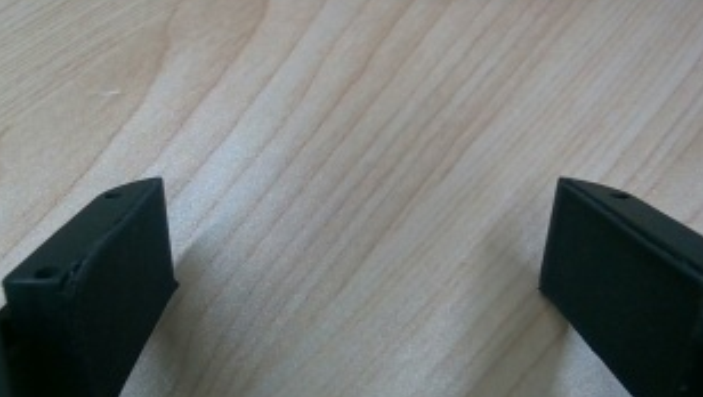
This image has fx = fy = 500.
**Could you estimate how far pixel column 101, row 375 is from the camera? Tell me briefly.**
That's 6.4 cm.

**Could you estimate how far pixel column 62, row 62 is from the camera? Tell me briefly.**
That's 12.3 cm.

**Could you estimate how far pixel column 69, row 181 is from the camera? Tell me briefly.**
That's 10.9 cm.

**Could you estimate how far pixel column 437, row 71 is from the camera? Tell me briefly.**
That's 12.8 cm.

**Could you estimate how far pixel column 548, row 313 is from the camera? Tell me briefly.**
That's 10.3 cm.

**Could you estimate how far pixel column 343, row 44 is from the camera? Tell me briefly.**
That's 13.1 cm.

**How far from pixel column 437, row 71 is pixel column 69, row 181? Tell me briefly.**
approx 9.3 cm

